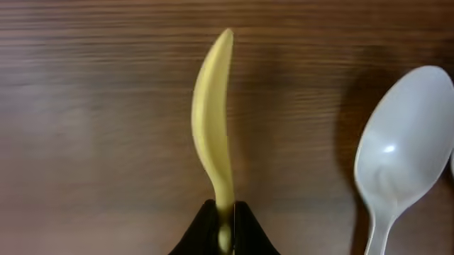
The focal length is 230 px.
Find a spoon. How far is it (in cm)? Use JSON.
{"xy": [406, 146], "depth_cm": 10.3}
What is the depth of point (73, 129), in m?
0.114
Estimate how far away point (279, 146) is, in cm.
11.3
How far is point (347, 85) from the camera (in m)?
0.111
